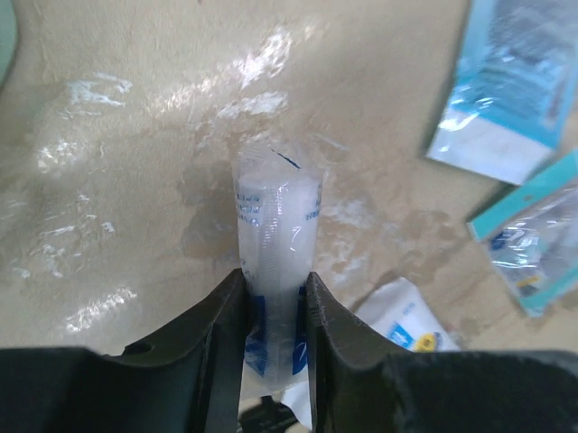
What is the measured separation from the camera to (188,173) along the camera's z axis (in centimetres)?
16.2

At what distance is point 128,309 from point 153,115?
0.09 meters

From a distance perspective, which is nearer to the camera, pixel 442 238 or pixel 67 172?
pixel 67 172

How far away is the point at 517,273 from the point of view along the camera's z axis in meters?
0.24

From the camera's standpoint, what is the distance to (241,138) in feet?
0.54

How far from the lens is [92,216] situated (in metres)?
0.15

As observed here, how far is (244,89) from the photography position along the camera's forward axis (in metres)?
0.16

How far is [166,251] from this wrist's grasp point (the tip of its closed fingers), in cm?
5.7

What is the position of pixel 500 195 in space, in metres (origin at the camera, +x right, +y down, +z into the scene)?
(0.132, -0.015, 0.223)

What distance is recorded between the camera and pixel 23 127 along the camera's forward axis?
0.456ft

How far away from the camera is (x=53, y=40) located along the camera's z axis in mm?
136

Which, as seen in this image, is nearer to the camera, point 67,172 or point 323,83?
point 67,172

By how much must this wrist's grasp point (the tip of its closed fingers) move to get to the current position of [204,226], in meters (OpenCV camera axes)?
(-0.035, -0.021, 0.022)

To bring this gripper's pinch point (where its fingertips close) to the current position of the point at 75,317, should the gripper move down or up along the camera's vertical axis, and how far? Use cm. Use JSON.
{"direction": "down", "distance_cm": 2.1}

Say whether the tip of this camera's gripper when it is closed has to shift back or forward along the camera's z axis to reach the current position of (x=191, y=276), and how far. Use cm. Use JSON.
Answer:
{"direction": "forward", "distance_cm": 2.5}

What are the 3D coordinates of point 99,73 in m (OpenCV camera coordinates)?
(-0.080, -0.060, 0.143)

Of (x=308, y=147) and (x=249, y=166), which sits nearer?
(x=249, y=166)

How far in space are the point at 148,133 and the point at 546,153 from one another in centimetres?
22.6

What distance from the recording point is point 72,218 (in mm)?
152

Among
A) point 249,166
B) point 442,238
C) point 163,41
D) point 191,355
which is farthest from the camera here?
point 442,238

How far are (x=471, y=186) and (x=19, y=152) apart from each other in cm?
23.2

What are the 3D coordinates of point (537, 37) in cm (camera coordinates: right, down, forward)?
(12.8, -9.6, 18.4)

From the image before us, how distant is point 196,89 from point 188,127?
0.056 ft

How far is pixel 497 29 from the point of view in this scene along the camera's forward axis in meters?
0.18

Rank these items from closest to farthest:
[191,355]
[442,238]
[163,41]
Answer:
[191,355]
[163,41]
[442,238]

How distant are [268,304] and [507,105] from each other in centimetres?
16.5

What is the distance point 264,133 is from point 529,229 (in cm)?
18.4
